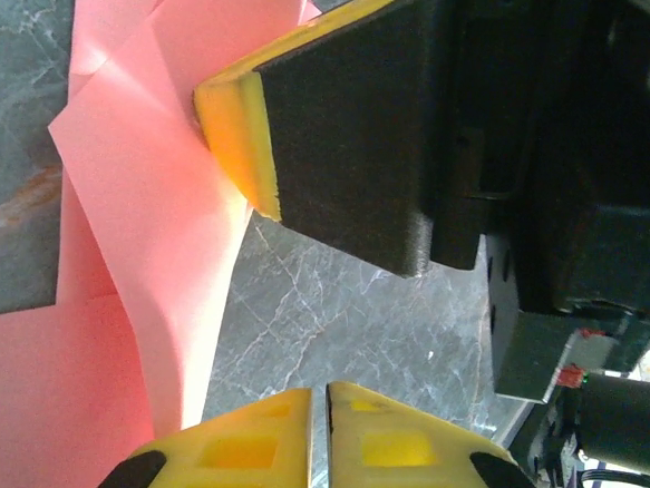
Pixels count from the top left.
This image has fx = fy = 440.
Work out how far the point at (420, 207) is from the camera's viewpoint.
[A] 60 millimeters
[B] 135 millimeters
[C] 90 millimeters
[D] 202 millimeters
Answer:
C
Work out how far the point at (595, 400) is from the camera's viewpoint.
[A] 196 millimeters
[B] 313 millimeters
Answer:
B
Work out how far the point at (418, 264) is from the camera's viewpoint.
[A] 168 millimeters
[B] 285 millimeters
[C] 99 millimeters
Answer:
C
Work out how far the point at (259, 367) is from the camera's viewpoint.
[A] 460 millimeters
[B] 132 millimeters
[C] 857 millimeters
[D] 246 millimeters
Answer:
B
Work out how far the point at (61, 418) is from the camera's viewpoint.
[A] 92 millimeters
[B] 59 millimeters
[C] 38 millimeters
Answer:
A
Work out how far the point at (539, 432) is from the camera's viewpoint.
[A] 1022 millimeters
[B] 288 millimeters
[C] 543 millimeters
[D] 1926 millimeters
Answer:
B
